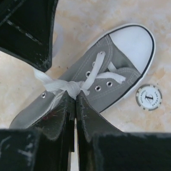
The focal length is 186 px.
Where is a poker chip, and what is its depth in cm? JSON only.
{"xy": [149, 97], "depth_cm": 28.3}
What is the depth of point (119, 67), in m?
0.251
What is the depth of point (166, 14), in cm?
30.2
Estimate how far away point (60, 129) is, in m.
0.074
